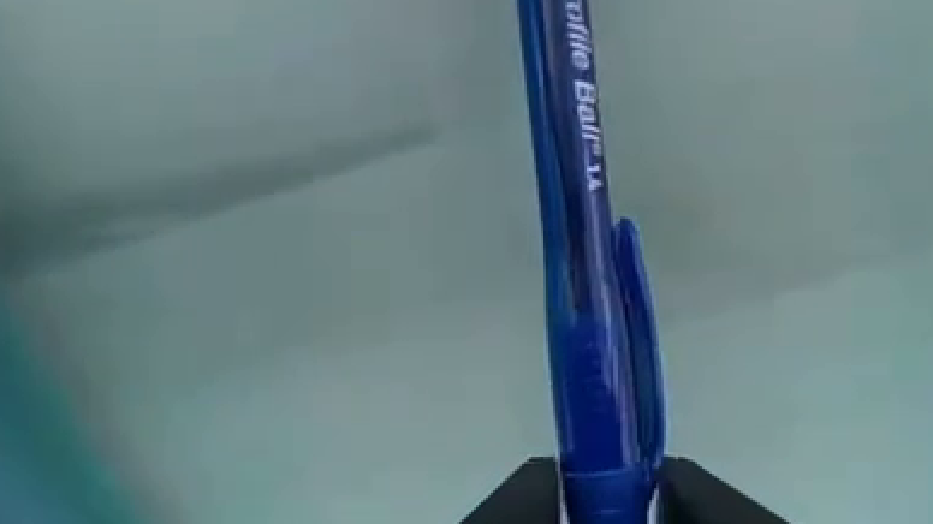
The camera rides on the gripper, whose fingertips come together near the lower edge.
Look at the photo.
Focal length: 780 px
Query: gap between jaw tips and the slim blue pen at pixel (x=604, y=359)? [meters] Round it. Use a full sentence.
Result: The slim blue pen at pixel (x=604, y=359) is located 0.02 m from the end effector's fingertips.
